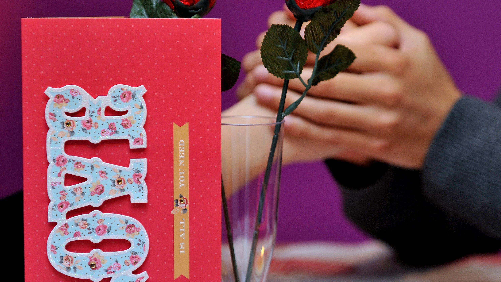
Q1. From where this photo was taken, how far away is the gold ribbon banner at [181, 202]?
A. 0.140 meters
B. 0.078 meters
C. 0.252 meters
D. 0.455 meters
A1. D

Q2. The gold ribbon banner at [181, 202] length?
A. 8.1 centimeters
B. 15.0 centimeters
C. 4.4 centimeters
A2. A

